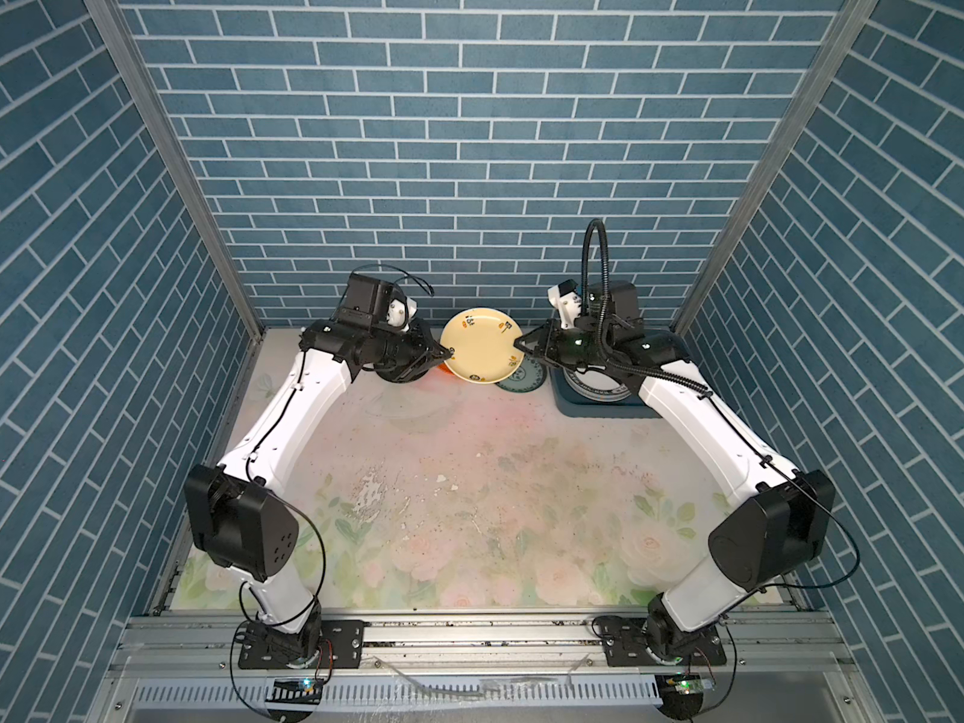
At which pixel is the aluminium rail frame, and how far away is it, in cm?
(810, 672), 72.8 cm
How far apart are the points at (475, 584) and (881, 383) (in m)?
0.739
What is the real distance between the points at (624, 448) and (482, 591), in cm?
45.2
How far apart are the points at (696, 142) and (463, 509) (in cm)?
88.6
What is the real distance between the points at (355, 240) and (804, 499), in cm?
97.0
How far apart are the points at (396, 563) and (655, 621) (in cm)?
44.8
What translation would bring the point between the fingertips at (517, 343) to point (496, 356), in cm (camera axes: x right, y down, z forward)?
-3.7, 2.4, 0.0
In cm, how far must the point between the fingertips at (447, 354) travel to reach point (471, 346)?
4.7
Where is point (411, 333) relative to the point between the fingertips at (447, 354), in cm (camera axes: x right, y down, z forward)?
-5.8, -3.2, -7.7
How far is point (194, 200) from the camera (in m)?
0.965
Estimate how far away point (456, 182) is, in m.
0.958
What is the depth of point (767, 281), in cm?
93.8
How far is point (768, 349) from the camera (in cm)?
93.3
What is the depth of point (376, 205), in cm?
100.4
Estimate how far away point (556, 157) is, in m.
0.917
